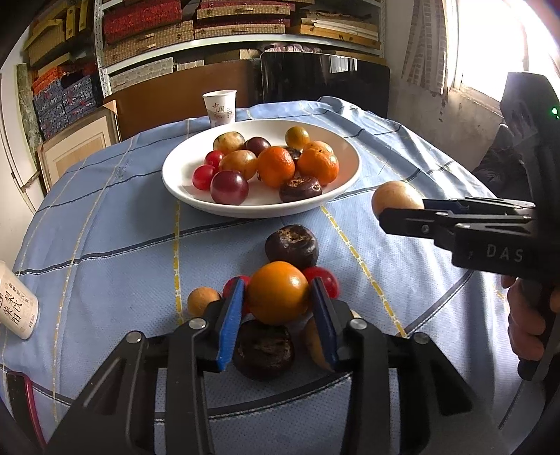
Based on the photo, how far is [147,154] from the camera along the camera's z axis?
362 millimetres

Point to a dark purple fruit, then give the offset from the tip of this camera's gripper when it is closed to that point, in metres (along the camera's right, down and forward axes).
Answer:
[292,245], offset (0.013, -0.023, 0.038)

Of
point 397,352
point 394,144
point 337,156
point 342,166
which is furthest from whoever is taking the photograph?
point 394,144

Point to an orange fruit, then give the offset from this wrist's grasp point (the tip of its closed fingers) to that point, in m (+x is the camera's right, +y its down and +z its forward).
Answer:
(278, 292), offset (0.001, -0.002, -0.019)

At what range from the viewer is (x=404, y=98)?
1172 millimetres

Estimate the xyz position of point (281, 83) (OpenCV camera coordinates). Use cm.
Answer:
(2.5, -84.9, 103.4)

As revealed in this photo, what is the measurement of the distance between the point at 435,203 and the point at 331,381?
0.157 metres

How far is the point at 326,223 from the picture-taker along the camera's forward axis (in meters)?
0.218

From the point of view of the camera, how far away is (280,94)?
108.2 cm

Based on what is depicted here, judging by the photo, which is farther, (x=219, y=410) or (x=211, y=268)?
(x=211, y=268)

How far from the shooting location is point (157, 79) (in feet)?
2.757

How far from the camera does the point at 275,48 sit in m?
0.989

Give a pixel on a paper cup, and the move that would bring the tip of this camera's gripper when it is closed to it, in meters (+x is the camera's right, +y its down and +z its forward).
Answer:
(219, 107), offset (-0.117, -0.289, 0.251)

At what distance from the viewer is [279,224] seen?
8.52 inches

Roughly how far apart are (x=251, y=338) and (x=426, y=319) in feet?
0.464

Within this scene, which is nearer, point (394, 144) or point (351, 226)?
point (351, 226)

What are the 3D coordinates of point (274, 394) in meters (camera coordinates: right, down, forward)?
(-0.002, 0.105, 0.108)

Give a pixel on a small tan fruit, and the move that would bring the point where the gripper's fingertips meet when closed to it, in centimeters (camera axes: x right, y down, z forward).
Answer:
[201, 299], offset (-4.9, 1.1, 0.0)

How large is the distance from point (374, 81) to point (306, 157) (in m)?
1.497

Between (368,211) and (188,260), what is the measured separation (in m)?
0.198

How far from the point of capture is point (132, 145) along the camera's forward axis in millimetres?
412

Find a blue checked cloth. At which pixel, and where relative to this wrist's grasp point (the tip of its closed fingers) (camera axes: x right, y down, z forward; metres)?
[105,217], offset (-0.236, -0.053, 0.097)
